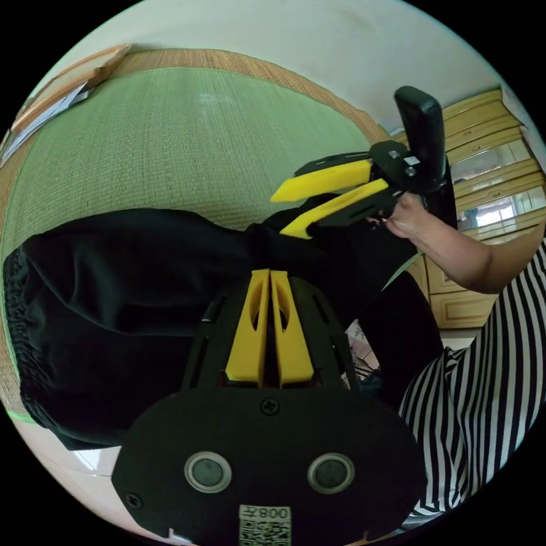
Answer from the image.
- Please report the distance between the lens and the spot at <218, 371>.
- around 6.0 cm
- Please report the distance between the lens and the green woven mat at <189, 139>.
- around 20.8 cm
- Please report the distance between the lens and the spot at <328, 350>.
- around 7.0 cm
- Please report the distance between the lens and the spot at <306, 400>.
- around 4.7 cm
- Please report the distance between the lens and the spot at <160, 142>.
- around 18.4 cm
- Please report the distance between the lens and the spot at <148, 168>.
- around 17.5 cm
